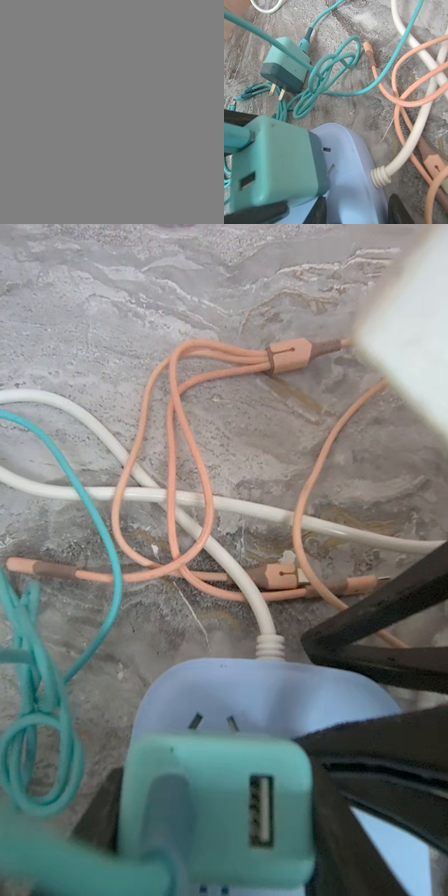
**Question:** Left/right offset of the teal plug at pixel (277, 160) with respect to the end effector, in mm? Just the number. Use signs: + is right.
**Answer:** -34

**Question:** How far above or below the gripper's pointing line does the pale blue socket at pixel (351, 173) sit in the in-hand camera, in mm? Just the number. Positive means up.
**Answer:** 14

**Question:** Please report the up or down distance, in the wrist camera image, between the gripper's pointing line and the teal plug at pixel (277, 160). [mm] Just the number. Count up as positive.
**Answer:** 38

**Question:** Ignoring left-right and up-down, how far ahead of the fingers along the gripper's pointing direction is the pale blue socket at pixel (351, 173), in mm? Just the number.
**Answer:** 11

